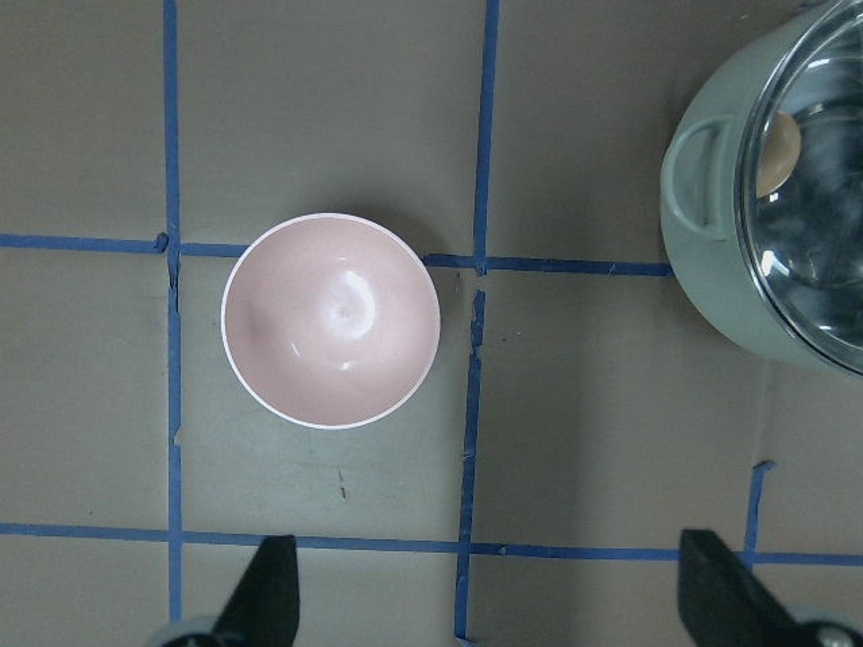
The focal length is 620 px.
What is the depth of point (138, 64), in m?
0.466
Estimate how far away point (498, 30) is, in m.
0.466
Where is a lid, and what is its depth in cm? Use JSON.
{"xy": [801, 165], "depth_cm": 44.7}
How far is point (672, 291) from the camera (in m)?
0.493
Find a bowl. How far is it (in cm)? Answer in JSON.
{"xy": [331, 313], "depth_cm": 48.8}
